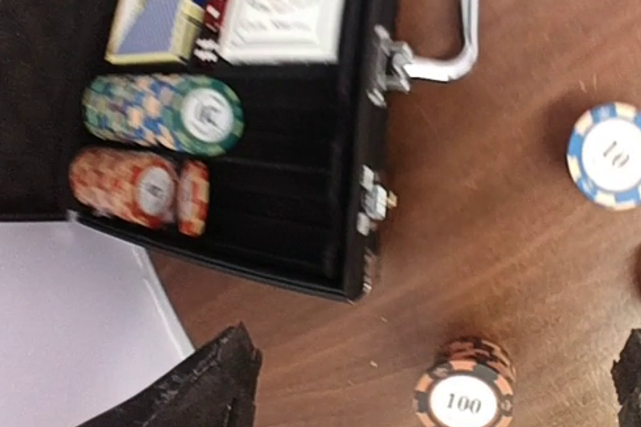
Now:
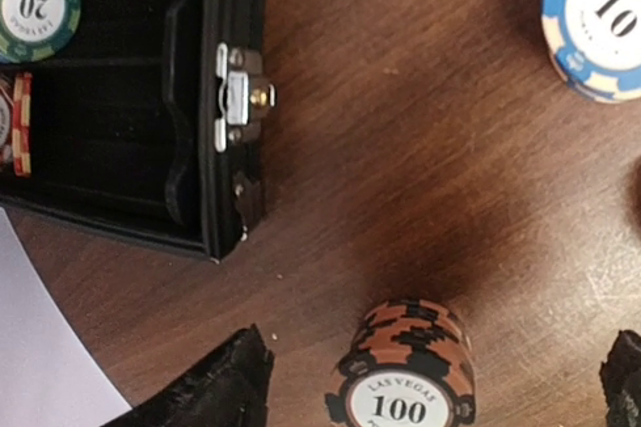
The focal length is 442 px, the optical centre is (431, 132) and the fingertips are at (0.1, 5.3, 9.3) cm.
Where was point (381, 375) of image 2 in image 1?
[454, 378]
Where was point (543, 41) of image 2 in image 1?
[568, 171]
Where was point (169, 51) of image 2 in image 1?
[332, 168]
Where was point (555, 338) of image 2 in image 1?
[575, 373]
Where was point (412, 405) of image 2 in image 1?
[472, 400]
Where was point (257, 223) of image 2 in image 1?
[375, 281]
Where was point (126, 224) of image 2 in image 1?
[286, 276]
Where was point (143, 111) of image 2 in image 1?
[292, 200]
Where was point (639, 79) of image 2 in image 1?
[630, 196]
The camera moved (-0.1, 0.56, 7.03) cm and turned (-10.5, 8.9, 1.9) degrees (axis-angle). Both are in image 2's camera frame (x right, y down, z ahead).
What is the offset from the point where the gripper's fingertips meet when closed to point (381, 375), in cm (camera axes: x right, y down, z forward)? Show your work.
In image 1: (454, 378)
Lens distortion: too large to triangulate
Depth ≈ 9.8 cm
Right of the camera ≈ -1.2 cm
Down from the camera ≈ 6.0 cm
Offset = (right, down, depth) - fingertips = (-1.2, 6.0, 9.8) - (0.1, 5.3, 9.3) = (-1.3, 0.7, 0.5) cm
Would closing now pinch that exact spot? yes
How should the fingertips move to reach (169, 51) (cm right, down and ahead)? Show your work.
In image 1: (332, 168)
Lens distortion: too large to triangulate
Depth ≈ 9.3 cm
Right of the camera ≈ -6.3 cm
Down from the camera ≈ -1.9 cm
Offset = (right, down, depth) - fingertips = (-6.3, -1.9, 9.3) - (0.1, 5.3, 9.3) = (-6.4, -7.2, 0.0) cm
Would closing now pinch that exact spot? no
